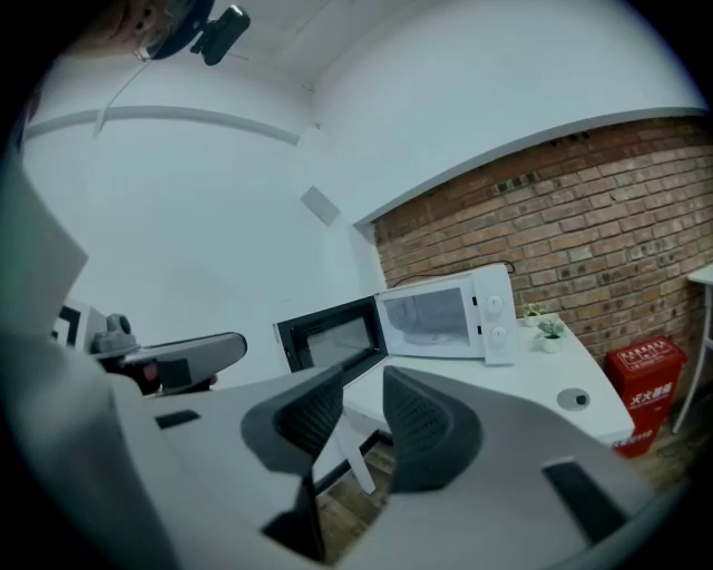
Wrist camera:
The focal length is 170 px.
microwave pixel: (447, 314)
